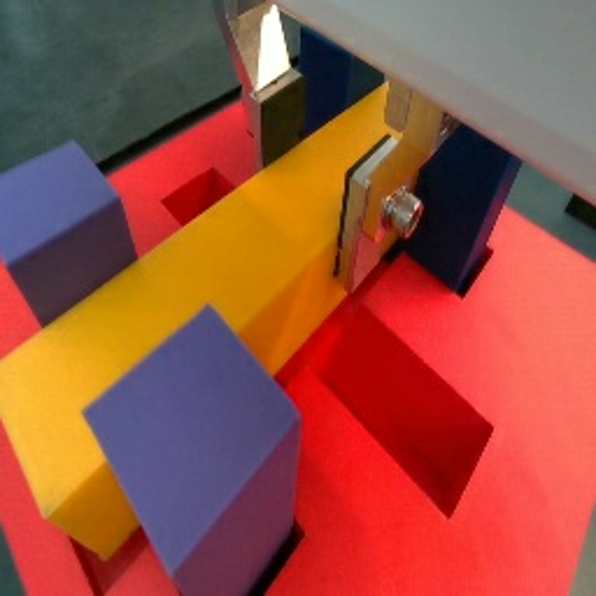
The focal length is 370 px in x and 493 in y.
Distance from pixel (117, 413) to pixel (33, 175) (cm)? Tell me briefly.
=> About 6.9cm.
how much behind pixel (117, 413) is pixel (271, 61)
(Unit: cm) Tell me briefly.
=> Something like 6.0cm.
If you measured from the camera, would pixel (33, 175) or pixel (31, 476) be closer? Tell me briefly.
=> Pixel (31, 476) is closer to the camera.
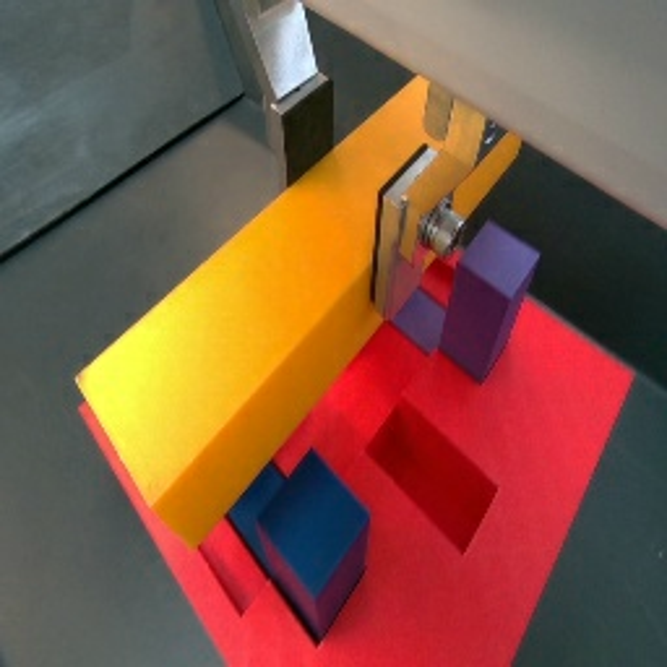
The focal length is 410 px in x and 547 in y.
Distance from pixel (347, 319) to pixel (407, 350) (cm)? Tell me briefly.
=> About 14.1cm.
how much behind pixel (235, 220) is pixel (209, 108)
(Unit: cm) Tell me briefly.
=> Something like 8.3cm.
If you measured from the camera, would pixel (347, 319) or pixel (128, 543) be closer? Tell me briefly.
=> Pixel (347, 319) is closer to the camera.
